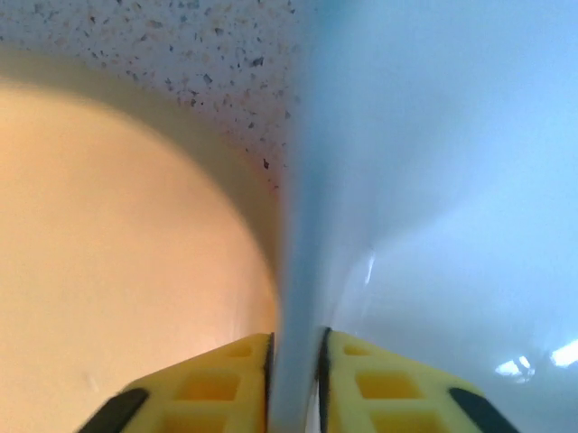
**Question:** From this vantage point, how far off is pixel [456, 214]?
A: 11.5 cm
B: 21.7 cm
C: 40.8 cm
**Answer:** A

**Question:** From where this photo was taken, how far away is pixel [440, 288]?
A: 12.1 cm
B: 7.5 cm
**Answer:** A

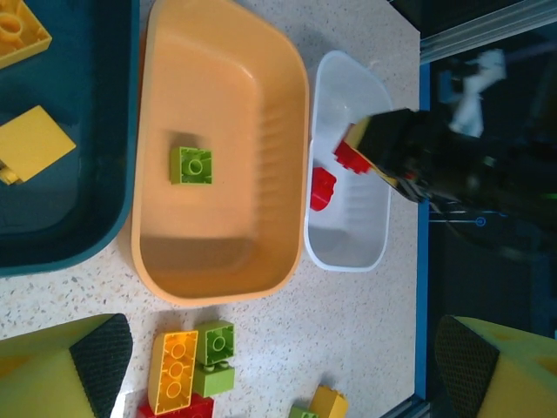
**Question:** From this vantage point, how far off is pixel [328, 380]?
A: 74.8 cm
B: 45.8 cm
C: 28.0 cm
**Answer:** B

**Question:** From where this photo was taken, how far away is pixel [348, 361]?
A: 15.7 cm
B: 27.7 cm
C: 8.9 cm
D: 49.0 cm
**Answer:** D

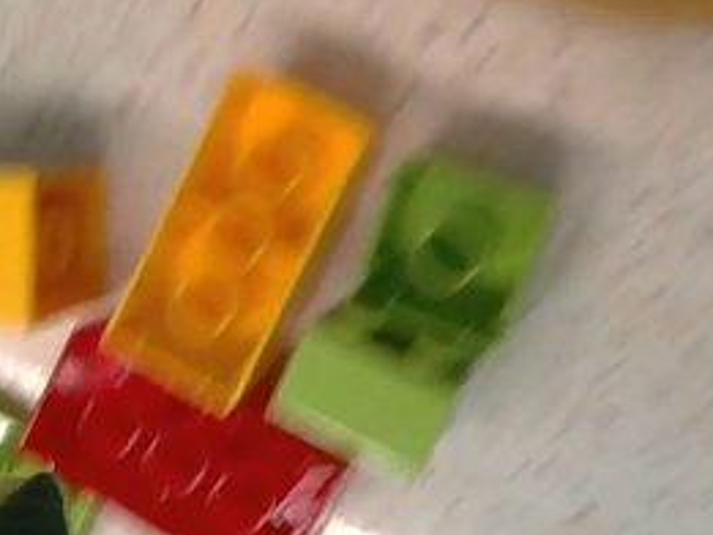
**Question:** From this vantage point, how far off is pixel [654, 189]?
A: 22.0 cm
B: 11.1 cm
C: 43.9 cm
D: 5.6 cm
**Answer:** A

**Question:** From where this photo was taken, how far away is pixel [547, 353]?
A: 23.0 cm
B: 47.6 cm
**Answer:** A

